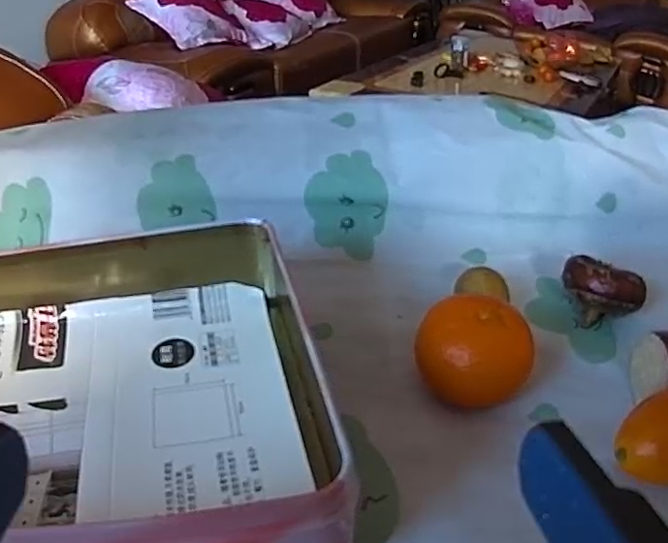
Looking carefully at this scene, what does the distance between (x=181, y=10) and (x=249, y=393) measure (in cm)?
236.5

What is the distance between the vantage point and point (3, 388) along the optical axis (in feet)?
0.74

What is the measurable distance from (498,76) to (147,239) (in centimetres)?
187.2

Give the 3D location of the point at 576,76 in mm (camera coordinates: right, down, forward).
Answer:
(860, -670, 1875)

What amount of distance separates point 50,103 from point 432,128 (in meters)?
1.00

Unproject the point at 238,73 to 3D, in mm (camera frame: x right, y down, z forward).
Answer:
(-348, -738, 2100)

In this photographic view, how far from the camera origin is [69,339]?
0.827 feet

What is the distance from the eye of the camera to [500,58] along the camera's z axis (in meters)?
2.04

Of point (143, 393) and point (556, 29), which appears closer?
point (143, 393)

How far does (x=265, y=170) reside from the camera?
0.32m

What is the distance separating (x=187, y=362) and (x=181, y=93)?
1212mm

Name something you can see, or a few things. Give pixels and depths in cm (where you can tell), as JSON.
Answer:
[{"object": "small yellow-green fruit", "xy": [480, 282]}, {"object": "printed sheet", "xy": [114, 401], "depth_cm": 22.4}]

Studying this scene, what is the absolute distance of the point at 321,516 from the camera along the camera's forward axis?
0.448 feet

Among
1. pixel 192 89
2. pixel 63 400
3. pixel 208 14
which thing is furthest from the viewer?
pixel 208 14

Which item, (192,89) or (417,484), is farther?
(192,89)

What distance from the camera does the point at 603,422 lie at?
0.21 meters

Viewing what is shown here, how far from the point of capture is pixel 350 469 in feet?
0.47

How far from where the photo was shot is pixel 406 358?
0.25m
